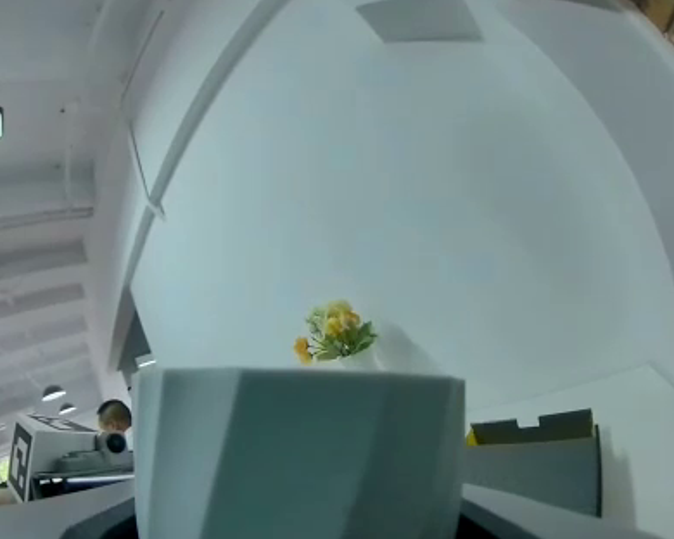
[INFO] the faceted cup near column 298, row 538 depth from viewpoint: 38 millimetres
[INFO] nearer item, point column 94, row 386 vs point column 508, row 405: point column 508, row 405
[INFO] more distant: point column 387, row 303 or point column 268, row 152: point column 268, row 152
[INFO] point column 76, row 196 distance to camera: 1922 millimetres
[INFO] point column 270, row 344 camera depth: 855 millimetres
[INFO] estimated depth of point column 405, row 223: 589 millimetres
